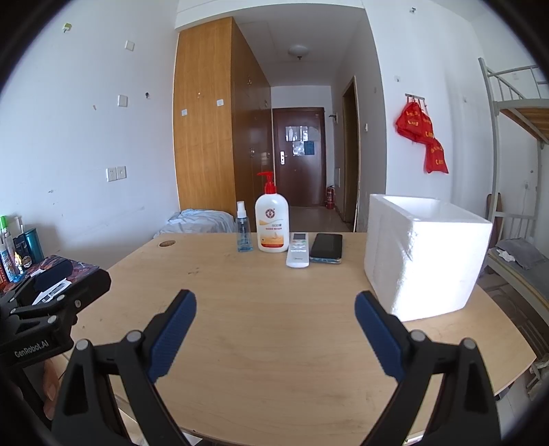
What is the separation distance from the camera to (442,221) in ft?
0.667

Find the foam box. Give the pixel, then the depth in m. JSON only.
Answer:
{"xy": [425, 260], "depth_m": 0.221}

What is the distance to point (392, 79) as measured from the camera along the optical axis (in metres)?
1.168

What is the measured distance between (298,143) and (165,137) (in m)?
2.886

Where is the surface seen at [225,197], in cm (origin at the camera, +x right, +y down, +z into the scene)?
(-43.4, -31.9, 180.9)

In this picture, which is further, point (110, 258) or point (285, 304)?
point (110, 258)

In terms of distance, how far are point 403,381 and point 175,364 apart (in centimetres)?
26.7

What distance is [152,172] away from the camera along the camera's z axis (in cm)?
143.2

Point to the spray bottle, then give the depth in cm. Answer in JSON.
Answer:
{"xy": [244, 227], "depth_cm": 53.1}

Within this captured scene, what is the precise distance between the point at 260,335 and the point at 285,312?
0.206ft

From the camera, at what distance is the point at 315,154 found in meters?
3.909

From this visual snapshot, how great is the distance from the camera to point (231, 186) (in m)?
1.769

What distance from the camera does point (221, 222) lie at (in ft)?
5.476

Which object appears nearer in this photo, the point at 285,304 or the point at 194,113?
the point at 285,304

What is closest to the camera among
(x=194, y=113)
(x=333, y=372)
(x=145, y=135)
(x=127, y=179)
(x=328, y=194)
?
(x=333, y=372)

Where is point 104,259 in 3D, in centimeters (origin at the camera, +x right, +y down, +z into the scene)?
(-105.7, 16.0, 97.6)

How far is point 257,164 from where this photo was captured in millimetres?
2617

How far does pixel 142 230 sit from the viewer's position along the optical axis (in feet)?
4.467

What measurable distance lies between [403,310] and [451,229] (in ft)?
0.441
